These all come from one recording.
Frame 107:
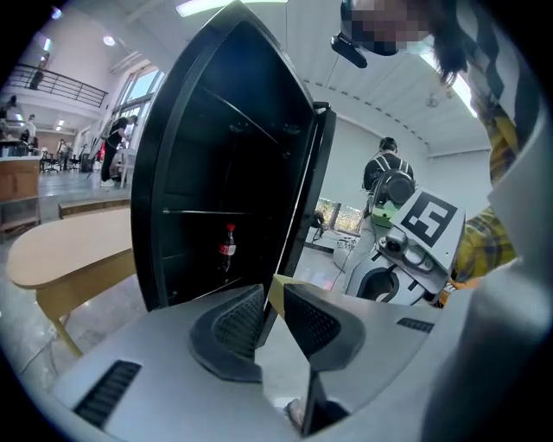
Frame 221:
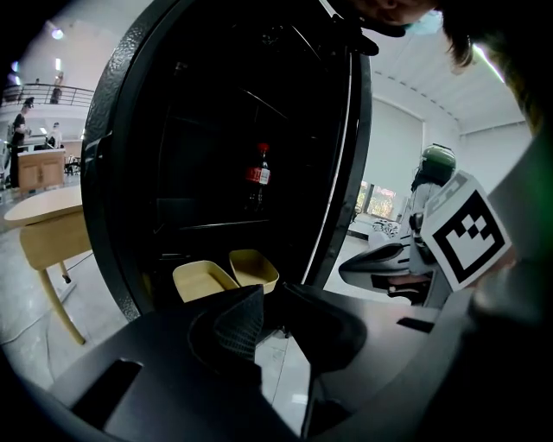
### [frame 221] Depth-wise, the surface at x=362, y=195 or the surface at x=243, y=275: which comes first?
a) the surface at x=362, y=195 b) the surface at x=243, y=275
b

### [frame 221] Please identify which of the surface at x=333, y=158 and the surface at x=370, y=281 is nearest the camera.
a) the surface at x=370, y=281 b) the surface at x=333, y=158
a

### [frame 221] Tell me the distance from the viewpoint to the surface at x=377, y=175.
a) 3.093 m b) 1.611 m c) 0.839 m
b

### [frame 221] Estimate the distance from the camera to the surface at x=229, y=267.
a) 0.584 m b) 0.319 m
b

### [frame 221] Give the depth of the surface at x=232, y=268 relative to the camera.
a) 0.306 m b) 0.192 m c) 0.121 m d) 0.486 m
a

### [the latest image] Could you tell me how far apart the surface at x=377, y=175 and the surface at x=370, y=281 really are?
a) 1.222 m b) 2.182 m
b

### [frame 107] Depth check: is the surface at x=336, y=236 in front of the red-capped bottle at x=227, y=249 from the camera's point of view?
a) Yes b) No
b

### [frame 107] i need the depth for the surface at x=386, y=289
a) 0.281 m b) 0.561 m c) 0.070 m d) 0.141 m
d

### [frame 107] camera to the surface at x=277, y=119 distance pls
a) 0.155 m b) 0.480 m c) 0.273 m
c

